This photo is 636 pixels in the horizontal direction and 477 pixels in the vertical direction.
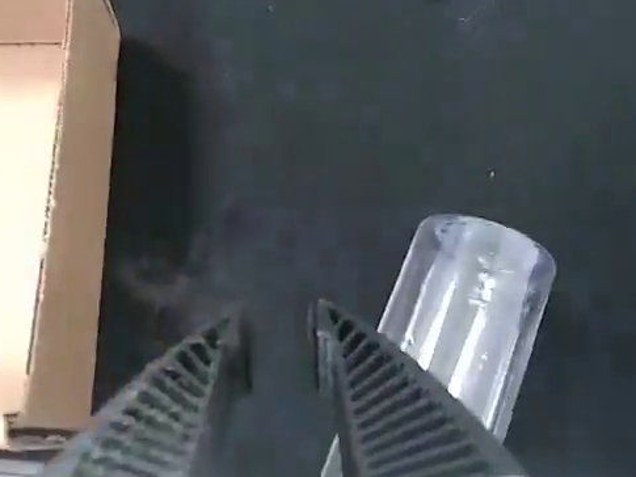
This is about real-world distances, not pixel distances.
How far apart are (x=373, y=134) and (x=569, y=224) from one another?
0.076 m

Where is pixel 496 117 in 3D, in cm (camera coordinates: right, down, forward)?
(6.6, -4.5, 22.2)

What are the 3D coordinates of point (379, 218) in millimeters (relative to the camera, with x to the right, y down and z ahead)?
(22, -7, 209)

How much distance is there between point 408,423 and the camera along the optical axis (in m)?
0.094

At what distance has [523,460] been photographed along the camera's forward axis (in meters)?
0.183

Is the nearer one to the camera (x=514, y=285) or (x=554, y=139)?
(x=514, y=285)

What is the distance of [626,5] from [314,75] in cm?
12.8

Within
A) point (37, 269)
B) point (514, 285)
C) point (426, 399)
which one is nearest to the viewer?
point (426, 399)

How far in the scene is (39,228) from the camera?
20.7 cm

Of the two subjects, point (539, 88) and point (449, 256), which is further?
point (539, 88)

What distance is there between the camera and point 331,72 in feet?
0.752

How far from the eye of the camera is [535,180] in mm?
214

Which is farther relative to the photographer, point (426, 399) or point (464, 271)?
point (464, 271)

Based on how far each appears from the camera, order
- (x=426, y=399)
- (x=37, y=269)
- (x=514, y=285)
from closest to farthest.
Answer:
(x=426, y=399)
(x=514, y=285)
(x=37, y=269)

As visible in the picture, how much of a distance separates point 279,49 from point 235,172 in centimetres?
5.5

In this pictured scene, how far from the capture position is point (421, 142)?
219 millimetres

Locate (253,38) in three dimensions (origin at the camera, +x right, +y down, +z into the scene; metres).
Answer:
(-0.025, -0.079, 0.234)

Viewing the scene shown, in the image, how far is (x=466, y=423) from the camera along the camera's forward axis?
9.4 centimetres

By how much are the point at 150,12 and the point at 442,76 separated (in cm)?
11.9

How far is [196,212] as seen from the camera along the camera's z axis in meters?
0.210

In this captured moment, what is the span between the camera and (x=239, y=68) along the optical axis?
23.0 centimetres

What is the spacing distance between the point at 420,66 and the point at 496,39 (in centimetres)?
3.2

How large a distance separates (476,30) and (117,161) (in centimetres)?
14.7
